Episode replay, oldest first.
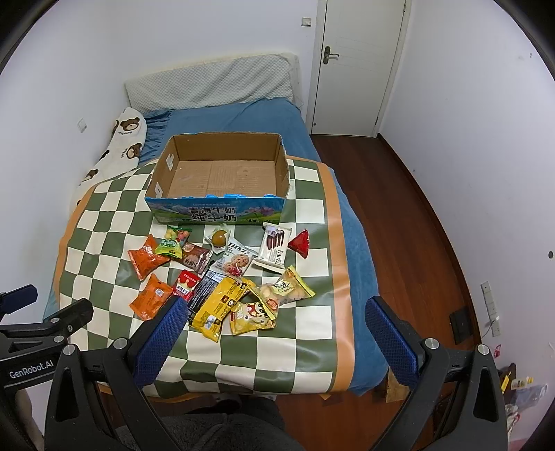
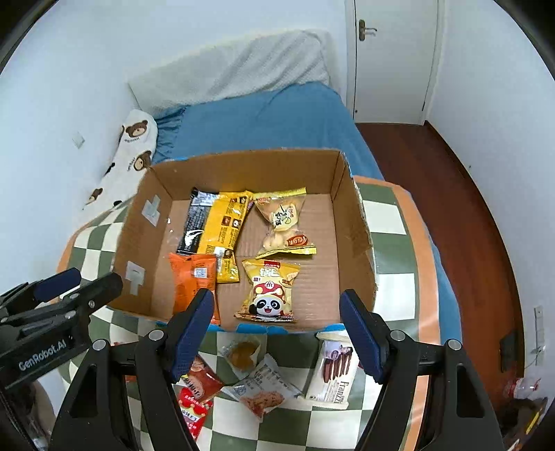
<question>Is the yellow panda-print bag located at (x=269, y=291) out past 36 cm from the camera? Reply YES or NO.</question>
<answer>NO</answer>
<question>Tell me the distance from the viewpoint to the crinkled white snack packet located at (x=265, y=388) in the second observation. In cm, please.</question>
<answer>Looks like 25 cm.</answer>
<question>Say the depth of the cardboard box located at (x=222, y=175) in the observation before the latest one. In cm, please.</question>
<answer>60 cm, roughly.</answer>
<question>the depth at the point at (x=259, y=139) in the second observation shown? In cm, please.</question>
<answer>The point at (x=259, y=139) in the second observation shown sits about 99 cm away.</answer>
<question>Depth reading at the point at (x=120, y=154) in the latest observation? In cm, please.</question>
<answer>Its depth is about 100 cm.</answer>
